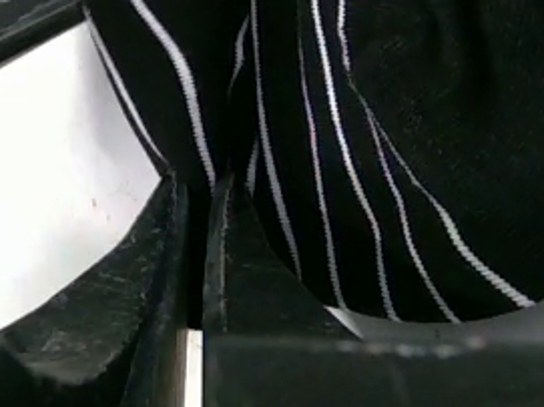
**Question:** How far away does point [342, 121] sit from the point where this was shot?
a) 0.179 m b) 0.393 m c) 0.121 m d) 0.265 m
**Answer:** c

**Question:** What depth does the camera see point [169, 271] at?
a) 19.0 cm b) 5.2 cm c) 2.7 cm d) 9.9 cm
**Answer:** d

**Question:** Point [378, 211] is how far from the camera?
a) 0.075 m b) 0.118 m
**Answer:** b

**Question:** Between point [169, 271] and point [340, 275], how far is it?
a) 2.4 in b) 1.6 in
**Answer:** b

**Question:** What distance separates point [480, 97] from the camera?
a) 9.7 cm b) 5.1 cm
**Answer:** a

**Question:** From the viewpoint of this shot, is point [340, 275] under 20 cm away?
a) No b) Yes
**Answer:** b

